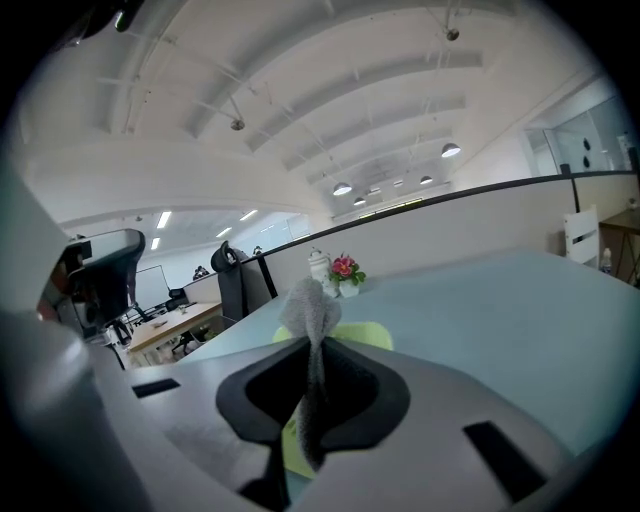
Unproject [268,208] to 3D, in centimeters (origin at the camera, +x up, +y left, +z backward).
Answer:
(127.6, 127.2, -345.3)

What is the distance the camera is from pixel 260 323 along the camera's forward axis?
1.659ft

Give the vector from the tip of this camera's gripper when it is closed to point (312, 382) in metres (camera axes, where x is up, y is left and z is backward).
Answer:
(-0.033, -0.001, 0.017)

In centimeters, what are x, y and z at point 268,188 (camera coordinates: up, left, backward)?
(179.9, 129.8, -342.5)

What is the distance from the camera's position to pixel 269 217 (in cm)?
525.1

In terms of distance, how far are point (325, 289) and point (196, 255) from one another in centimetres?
579.5

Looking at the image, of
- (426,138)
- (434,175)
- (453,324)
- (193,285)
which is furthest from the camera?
(434,175)

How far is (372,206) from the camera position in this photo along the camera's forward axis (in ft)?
18.326

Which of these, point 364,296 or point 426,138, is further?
point 426,138

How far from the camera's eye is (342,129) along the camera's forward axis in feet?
10.094

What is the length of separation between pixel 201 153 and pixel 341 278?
3.360m

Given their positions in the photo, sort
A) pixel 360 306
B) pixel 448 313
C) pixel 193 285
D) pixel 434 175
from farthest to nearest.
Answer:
pixel 434 175, pixel 193 285, pixel 360 306, pixel 448 313

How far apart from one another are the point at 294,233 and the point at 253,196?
2.451 meters

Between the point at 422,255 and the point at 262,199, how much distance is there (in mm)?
3531

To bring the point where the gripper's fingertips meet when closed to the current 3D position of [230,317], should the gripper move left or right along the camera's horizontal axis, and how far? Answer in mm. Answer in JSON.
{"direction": "left", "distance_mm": 569}

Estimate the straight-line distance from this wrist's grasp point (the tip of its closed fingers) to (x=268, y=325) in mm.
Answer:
442

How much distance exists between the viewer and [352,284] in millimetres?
472

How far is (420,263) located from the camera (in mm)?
531

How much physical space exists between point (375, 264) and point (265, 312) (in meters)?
0.509

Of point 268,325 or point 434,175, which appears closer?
point 268,325

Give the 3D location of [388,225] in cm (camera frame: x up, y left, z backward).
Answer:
(13.8, -26.4, -55.2)

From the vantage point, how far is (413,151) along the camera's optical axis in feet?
12.696

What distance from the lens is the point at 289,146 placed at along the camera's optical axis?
320.8 centimetres

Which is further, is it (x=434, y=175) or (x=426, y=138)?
(x=434, y=175)

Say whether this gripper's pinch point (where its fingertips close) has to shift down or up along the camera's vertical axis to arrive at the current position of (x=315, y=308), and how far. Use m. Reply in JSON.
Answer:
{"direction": "up", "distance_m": 0.019}

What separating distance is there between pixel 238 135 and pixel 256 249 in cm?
352.7

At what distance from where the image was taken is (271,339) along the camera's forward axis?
38.5 centimetres
